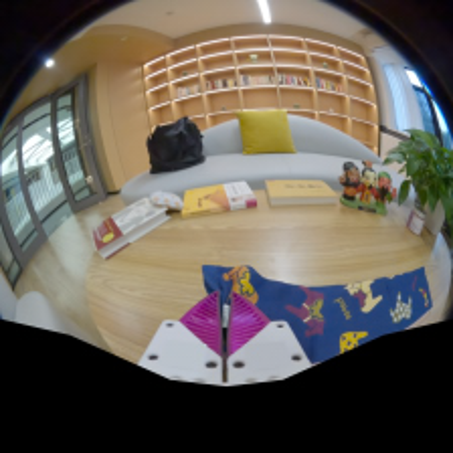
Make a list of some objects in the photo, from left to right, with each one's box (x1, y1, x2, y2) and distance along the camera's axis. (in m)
red and white book: [93, 198, 170, 259], 0.424 m
gray sofa: [121, 115, 402, 204], 1.214 m
black bag: [146, 117, 204, 174], 0.961 m
yellow and white book: [182, 182, 257, 218], 0.498 m
yellow pillow: [237, 109, 295, 154], 1.155 m
yellow and white book: [265, 180, 338, 206], 0.473 m
colorful cartoon figurine: [340, 162, 360, 202], 0.390 m
colorful cartoon figurine: [358, 162, 378, 212], 0.390 m

